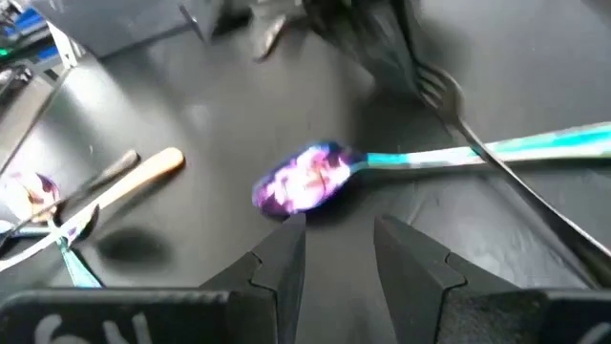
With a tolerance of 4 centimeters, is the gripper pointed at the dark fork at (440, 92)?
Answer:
No
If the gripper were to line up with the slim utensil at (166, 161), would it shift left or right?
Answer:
Left
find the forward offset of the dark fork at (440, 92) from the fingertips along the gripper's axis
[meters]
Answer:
0.10 meters
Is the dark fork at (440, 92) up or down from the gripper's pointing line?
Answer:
Up
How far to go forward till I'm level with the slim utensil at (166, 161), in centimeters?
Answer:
12 centimeters
